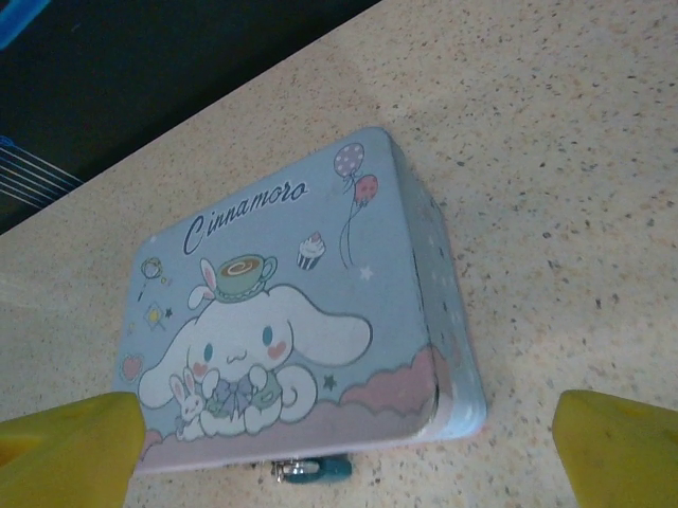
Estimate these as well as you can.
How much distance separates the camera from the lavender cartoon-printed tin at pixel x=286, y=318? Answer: Approximately 6.6 in
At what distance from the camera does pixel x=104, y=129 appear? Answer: Approximately 18.9 in
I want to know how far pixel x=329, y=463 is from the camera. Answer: Approximately 7.7 in
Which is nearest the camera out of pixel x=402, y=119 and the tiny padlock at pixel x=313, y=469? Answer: The tiny padlock at pixel x=313, y=469
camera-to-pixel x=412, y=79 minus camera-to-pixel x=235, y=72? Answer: Approximately -5.1 in
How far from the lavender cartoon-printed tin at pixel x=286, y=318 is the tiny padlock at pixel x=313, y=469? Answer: Approximately 2.9 in
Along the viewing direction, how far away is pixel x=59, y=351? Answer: Approximately 16.1 in
